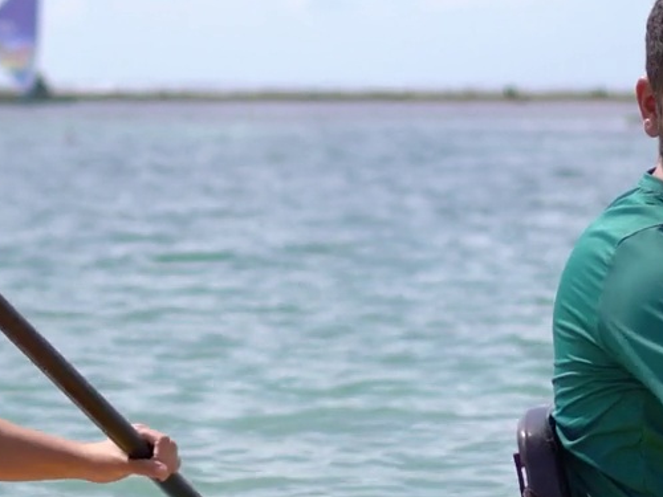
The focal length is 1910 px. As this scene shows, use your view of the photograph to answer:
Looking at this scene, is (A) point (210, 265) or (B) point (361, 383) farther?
(A) point (210, 265)

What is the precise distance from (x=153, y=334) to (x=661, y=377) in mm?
8609

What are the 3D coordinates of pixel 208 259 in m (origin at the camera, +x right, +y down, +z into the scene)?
(-1.04, 0.09, 16.17)

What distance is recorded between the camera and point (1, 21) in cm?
7509

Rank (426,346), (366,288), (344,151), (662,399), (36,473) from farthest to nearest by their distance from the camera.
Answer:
(344,151) > (366,288) > (426,346) > (36,473) > (662,399)

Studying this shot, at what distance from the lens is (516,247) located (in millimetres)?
17687

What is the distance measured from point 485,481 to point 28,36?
229 ft

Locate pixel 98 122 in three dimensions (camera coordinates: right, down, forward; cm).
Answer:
(-868, -469, 7158)

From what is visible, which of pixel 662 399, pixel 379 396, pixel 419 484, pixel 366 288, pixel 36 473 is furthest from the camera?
pixel 366 288

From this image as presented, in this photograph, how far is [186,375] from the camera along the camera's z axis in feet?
32.2

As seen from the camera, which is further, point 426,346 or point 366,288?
point 366,288

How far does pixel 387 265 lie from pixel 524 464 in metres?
12.7

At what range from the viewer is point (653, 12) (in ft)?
10.5

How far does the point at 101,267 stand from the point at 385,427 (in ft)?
24.5

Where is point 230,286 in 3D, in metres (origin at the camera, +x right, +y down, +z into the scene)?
(-0.74, 0.28, 14.05)

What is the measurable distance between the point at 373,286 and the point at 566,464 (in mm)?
10926

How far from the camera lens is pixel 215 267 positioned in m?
15.6

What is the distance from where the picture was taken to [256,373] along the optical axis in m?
9.92

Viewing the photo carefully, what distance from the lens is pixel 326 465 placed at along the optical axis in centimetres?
754

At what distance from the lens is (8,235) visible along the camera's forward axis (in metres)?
19.0

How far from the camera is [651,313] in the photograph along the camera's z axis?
9.78ft

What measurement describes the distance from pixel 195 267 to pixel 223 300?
2443mm

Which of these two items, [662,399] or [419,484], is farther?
[419,484]
